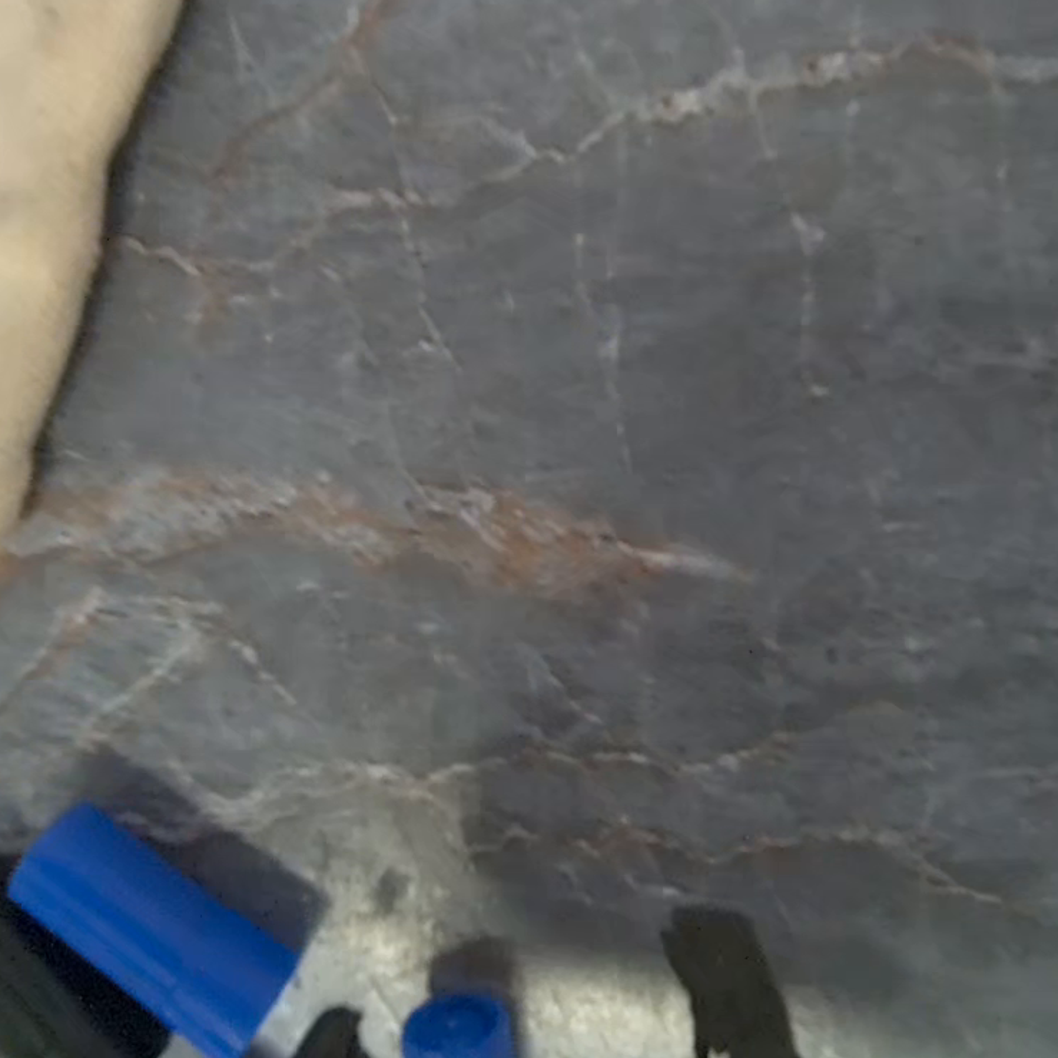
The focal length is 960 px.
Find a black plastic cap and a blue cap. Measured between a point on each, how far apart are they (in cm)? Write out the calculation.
Black plastic cap: at (72, 1034), depth ≈ 11.7 cm
Blue cap: at (196, 962), depth ≈ 11.3 cm
Difference in the image plane ≈ 1.9 cm
Depth difference = 11.7 - 11.3 = 0.4 cm
Total distance = √(difference in the image plane² + depth difference²) = √(1.9² + 0.4²) = 1.9 cm
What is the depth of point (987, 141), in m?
0.10
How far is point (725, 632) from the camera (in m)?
0.11
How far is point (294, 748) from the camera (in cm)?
12.1
